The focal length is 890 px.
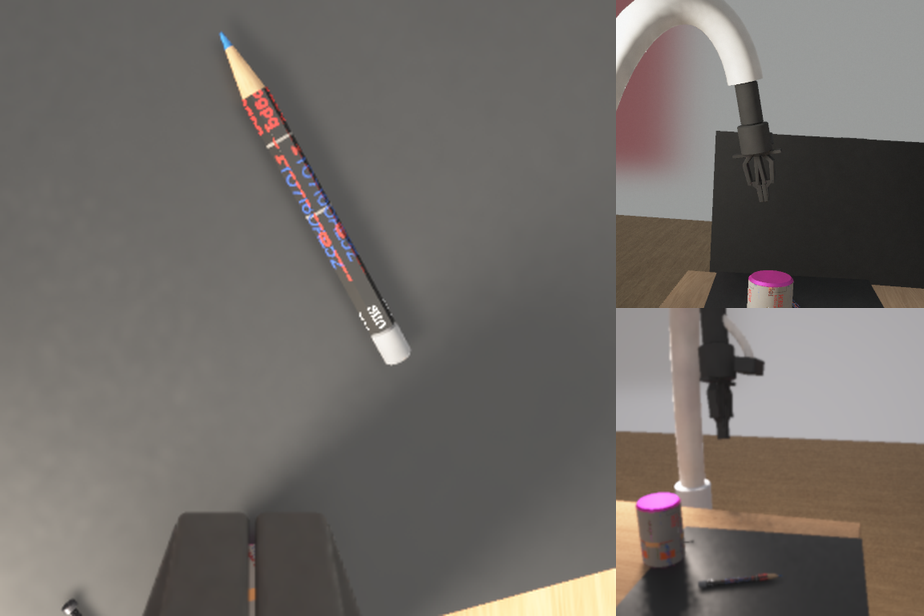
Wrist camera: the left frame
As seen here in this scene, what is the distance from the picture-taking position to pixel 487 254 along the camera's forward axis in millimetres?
339

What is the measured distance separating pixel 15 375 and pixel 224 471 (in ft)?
0.27

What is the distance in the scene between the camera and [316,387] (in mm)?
327

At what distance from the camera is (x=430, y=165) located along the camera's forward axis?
1.085 feet

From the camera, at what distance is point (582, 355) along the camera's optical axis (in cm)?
35.2

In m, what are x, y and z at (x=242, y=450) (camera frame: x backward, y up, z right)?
(-0.323, -0.051, -0.024)

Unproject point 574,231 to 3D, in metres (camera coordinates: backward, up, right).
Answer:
(-0.347, 0.029, 0.101)

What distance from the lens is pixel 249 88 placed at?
0.994ft

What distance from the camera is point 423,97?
1.076 feet

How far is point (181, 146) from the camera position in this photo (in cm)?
30.8

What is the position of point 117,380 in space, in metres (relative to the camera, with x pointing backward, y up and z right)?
(-0.309, -0.025, -0.067)

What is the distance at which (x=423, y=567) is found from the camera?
0.34 meters

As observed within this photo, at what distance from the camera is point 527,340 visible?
0.35 meters
